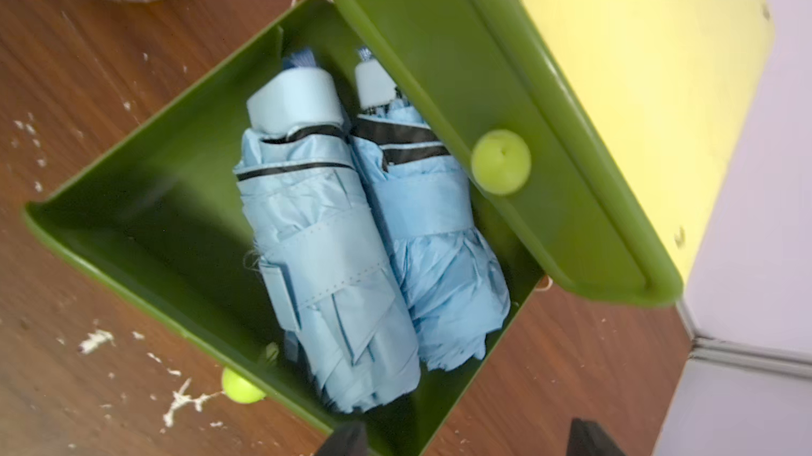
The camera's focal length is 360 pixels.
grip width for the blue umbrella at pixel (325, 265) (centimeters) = 5.8
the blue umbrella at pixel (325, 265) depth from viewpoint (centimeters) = 17.2
